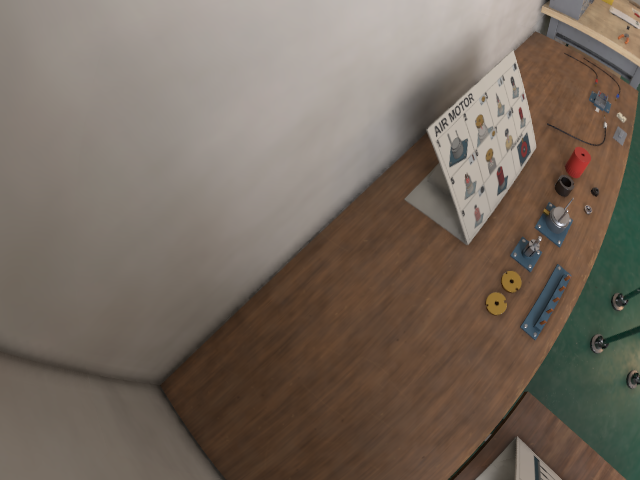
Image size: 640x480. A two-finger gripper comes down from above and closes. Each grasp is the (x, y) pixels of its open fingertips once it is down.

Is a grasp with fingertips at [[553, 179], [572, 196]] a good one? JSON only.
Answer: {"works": true}

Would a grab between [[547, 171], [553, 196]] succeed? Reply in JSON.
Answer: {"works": false, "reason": "slips"}

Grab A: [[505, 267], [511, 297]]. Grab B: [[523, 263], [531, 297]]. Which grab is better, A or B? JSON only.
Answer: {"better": "A", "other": "misses"}

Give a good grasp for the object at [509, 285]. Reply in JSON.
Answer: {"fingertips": [[500, 270], [521, 294]]}

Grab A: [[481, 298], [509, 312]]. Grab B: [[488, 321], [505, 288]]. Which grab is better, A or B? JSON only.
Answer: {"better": "A", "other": "blocked"}

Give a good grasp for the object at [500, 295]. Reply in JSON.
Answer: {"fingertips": [[480, 297], [511, 310]]}

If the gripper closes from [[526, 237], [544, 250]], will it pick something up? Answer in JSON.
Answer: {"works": true}

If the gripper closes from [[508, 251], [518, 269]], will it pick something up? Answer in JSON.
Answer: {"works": false, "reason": "misses"}

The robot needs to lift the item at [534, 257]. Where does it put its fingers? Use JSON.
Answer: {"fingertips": [[526, 236], [543, 251]]}

